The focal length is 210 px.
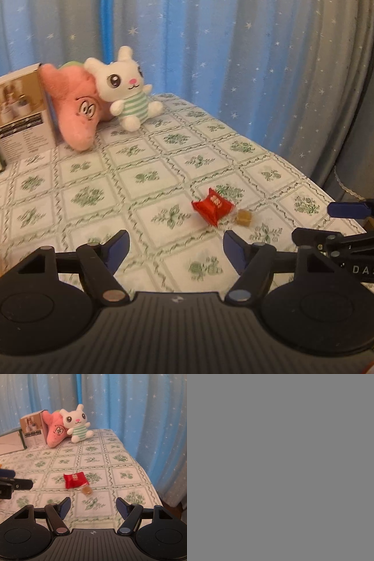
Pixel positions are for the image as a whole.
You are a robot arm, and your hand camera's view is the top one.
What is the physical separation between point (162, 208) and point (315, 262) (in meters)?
0.241

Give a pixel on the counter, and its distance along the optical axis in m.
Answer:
[131,183], 0.331 m

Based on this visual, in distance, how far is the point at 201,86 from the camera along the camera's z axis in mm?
736

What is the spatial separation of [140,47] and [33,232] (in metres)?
0.559

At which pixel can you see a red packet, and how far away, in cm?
(212, 208), 27.4 cm

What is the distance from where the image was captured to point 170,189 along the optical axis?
12.94 inches

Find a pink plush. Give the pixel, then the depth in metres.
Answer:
(76,107), 0.385 metres

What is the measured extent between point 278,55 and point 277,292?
3.043 feet

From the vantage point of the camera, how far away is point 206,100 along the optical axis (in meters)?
0.779

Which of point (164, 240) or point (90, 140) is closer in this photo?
point (164, 240)

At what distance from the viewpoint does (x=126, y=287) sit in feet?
0.701

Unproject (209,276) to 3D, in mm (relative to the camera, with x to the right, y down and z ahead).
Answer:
(27, 103, 231)

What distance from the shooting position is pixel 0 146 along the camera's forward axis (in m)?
0.323

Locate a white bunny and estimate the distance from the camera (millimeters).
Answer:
[126, 89], 398 millimeters

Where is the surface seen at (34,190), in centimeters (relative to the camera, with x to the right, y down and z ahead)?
(-26.4, 0.8, 30.6)

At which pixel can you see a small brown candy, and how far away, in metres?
(246, 217), 0.291 metres

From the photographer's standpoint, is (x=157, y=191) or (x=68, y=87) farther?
(x=68, y=87)

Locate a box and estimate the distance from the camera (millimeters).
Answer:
(20, 115), 317 millimeters

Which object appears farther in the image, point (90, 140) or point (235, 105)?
point (235, 105)

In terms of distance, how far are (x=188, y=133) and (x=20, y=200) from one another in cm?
36.4

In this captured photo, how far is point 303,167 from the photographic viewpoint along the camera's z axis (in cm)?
109.0

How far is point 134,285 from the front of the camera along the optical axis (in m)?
0.217

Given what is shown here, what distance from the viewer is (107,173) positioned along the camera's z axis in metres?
0.347
